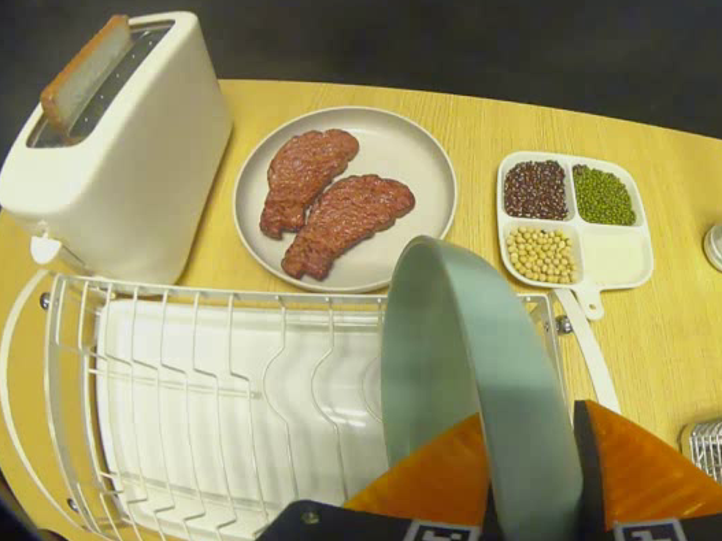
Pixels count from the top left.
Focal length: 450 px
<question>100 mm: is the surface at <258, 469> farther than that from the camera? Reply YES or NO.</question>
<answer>YES</answer>
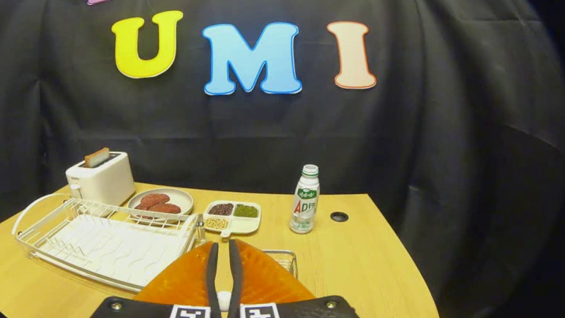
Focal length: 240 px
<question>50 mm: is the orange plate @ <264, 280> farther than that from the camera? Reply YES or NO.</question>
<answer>YES</answer>
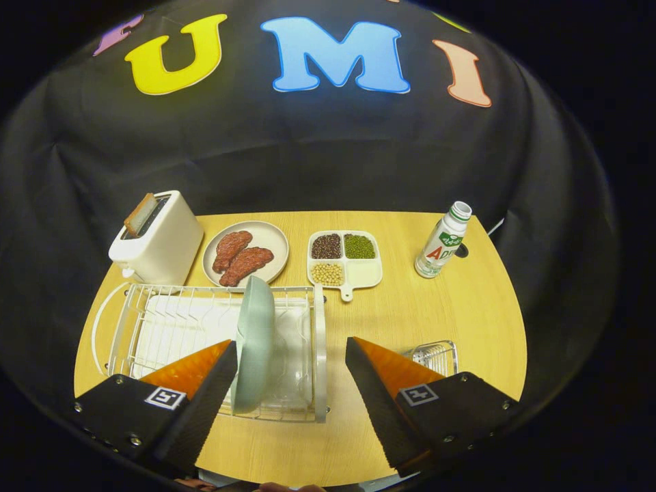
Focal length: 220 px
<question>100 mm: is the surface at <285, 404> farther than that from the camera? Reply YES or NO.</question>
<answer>YES</answer>
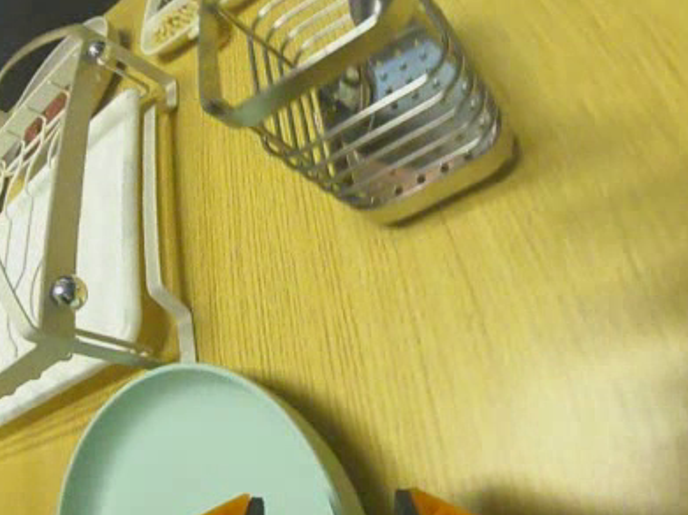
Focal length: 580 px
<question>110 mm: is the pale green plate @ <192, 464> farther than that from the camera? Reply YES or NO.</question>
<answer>YES</answer>
